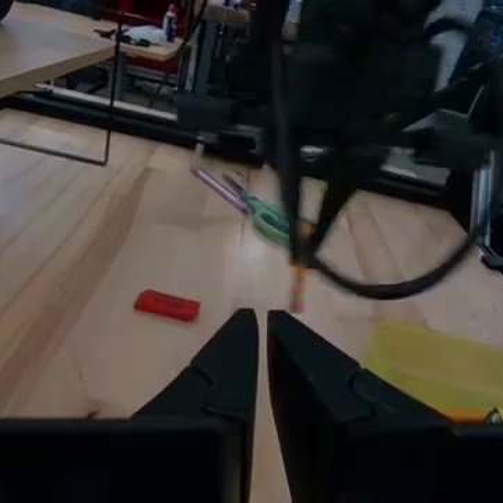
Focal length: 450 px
my fingertips and the red eraser: how far apart?
A: 0.272 m
B: 0.147 m
Answer: A
